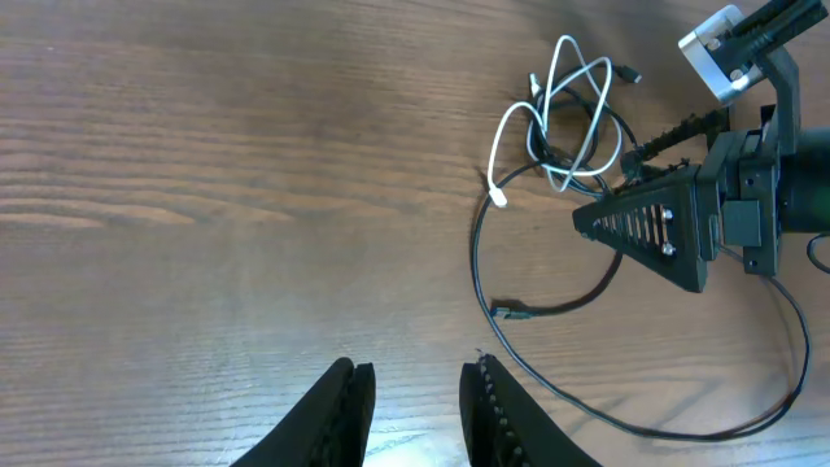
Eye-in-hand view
[INFO] offset from gripper axis to the small plug at pixel [629, 75] (m): right 0.218, up 0.028
[INFO] claw tip to the white plug at pixel [497, 195] distance (m): 0.298
[INFO] gripper advance needed to reach the small plug at pixel [629, 75] (m): 0.390
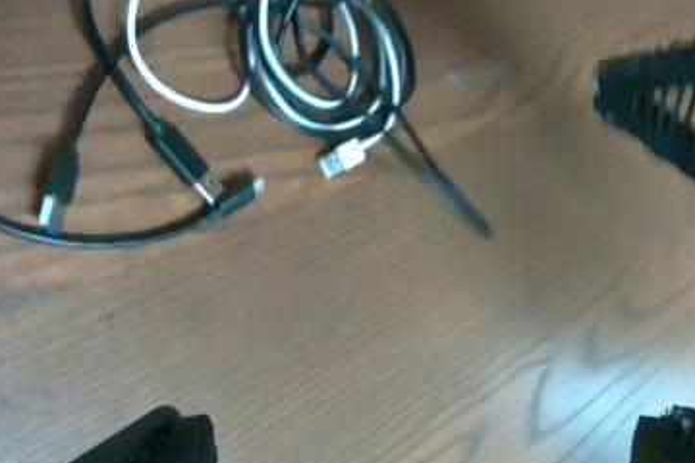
[INFO] claw tip to the plug at pixel [348, 155] distance (m): 0.281
